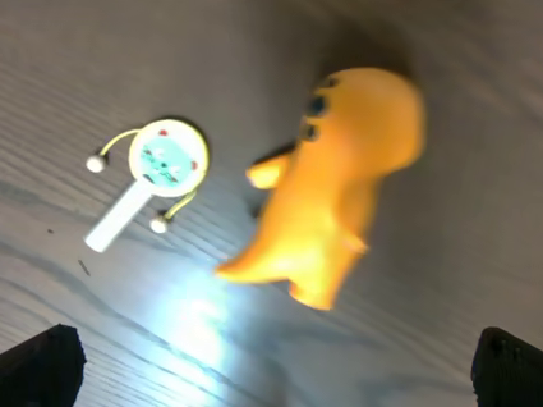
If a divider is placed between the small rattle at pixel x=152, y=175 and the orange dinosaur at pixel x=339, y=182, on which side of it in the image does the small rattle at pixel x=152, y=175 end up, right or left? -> left
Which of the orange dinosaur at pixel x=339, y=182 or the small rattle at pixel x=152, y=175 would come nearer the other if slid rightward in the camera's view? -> the small rattle
